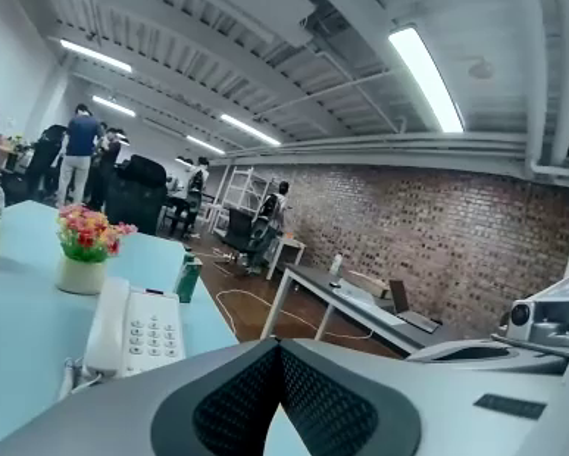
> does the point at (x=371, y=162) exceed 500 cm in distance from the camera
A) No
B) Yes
A) No
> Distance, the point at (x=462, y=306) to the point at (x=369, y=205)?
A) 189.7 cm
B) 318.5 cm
A) 189.7 cm
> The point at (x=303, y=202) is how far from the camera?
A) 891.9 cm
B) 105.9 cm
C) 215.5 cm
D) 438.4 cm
D) 438.4 cm
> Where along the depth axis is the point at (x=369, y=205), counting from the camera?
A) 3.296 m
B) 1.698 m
A) 3.296 m
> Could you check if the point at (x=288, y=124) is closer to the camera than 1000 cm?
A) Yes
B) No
A) Yes
